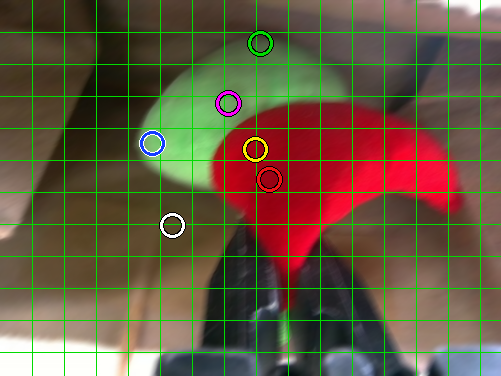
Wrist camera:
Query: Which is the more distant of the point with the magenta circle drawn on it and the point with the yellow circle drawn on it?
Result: point with the magenta circle drawn on it
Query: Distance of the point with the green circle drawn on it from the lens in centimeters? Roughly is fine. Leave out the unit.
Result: 14
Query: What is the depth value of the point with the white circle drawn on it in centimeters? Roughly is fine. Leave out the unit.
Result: 15
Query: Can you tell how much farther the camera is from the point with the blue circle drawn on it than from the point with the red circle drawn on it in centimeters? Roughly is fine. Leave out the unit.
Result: 6
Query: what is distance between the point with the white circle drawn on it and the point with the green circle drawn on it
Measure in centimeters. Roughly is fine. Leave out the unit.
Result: 9
